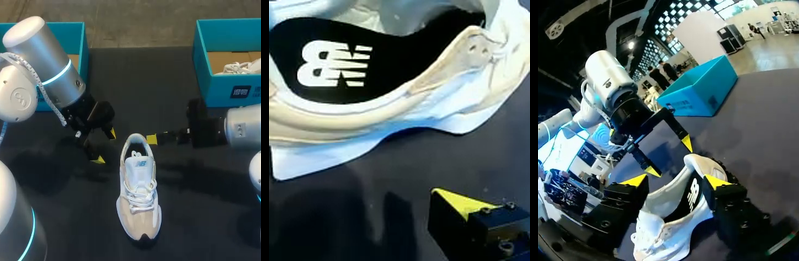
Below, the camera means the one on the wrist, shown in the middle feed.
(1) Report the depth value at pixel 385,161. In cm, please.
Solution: about 20.2 cm
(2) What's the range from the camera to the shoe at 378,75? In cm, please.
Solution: about 15.7 cm
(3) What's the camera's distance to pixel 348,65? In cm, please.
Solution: about 14.9 cm
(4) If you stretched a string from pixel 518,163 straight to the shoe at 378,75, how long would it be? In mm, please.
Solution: about 167 mm
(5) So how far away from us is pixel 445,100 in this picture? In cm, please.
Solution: about 16.1 cm
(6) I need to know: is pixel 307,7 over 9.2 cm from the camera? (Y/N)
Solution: Y
